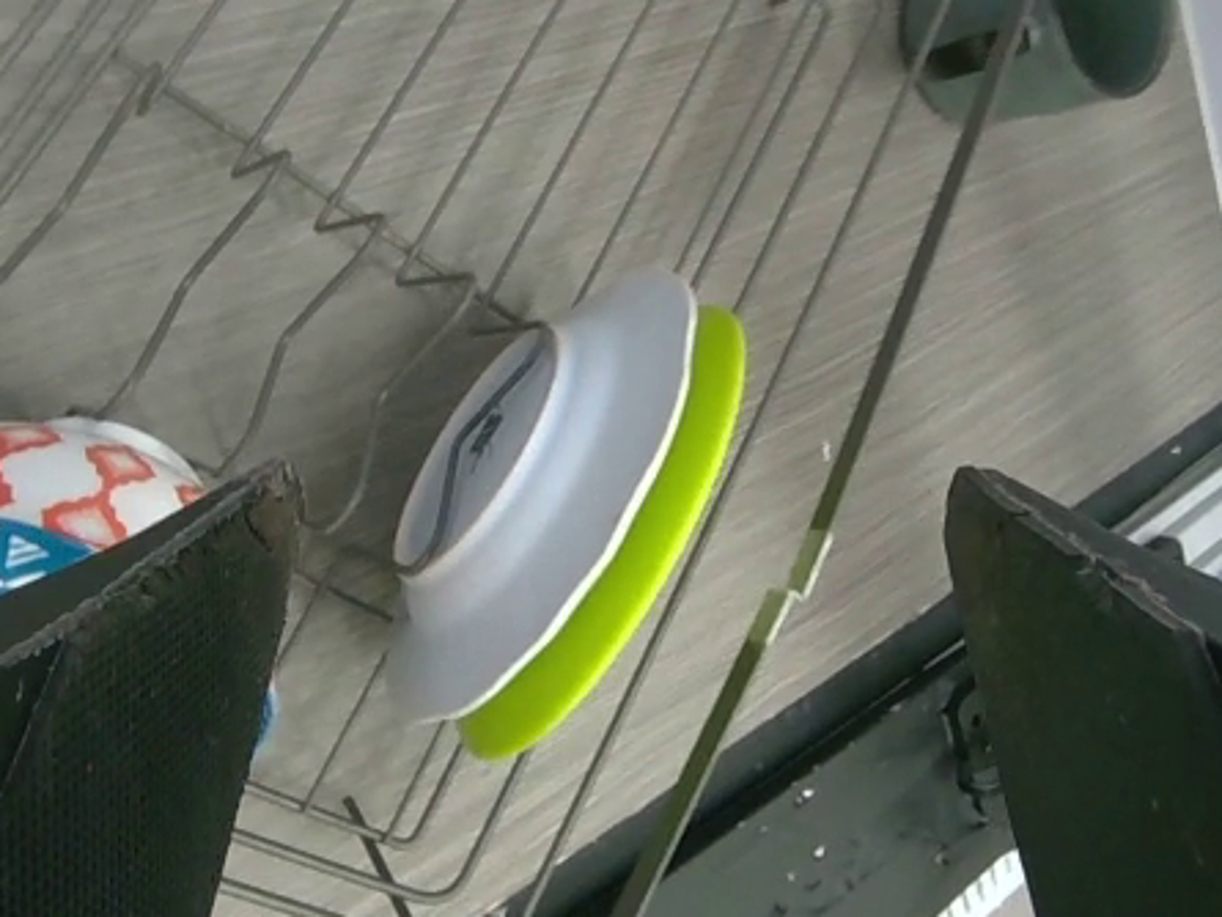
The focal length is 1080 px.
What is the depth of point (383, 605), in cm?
37.0
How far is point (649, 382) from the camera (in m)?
0.277
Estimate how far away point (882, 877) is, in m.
0.494
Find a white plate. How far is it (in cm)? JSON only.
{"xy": [550, 495], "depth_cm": 27.0}
